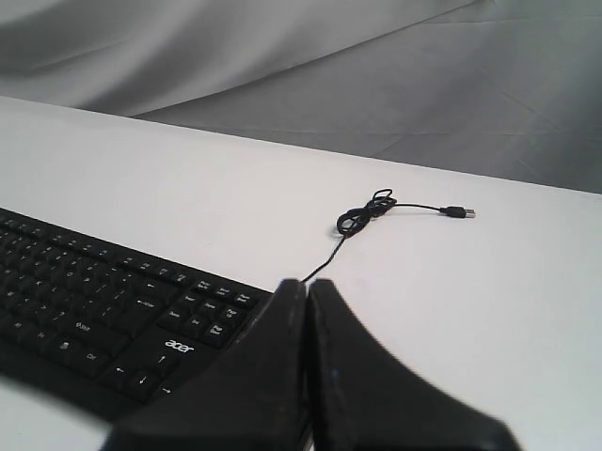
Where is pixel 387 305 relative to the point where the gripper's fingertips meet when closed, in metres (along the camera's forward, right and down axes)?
(0.292, 0.075, 0.054)

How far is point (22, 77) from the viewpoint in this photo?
45.17 inches

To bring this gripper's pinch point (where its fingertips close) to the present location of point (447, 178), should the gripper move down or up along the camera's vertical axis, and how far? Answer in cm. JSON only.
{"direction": "up", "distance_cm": 7.3}

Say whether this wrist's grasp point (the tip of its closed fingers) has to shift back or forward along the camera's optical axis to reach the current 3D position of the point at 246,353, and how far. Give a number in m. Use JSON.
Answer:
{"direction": "back", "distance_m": 0.042}

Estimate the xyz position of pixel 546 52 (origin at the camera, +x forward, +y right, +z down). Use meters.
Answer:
(0.745, 0.392, -0.247)

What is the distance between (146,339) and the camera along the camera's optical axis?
33.7 centimetres

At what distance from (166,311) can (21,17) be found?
1.004 metres

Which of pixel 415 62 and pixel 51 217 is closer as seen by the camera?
pixel 51 217

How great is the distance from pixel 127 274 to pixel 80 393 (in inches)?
4.50

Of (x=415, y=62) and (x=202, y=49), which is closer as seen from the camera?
(x=415, y=62)

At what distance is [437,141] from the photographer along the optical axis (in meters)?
0.882

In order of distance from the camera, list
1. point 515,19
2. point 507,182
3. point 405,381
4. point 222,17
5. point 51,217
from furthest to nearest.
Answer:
point 222,17, point 515,19, point 507,182, point 51,217, point 405,381

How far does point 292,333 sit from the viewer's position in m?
0.087

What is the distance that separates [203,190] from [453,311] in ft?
1.104

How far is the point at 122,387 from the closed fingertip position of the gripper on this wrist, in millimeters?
233

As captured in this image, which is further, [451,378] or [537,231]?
[537,231]

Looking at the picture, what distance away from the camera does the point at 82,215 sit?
52.7 centimetres

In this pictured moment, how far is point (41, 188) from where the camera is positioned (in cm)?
58.0

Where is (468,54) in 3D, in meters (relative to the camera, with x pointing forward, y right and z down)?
(0.791, 0.285, -0.258)

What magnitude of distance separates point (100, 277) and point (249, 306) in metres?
0.135

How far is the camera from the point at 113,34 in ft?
3.281

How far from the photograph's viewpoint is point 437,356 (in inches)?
14.29

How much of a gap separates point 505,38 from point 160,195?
59.7 cm

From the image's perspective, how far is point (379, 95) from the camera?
2.899 ft

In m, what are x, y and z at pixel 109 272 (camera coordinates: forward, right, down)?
(0.400, -0.164, 0.056)

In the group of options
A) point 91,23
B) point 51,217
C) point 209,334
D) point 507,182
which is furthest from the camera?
point 91,23

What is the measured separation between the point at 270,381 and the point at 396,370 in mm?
20
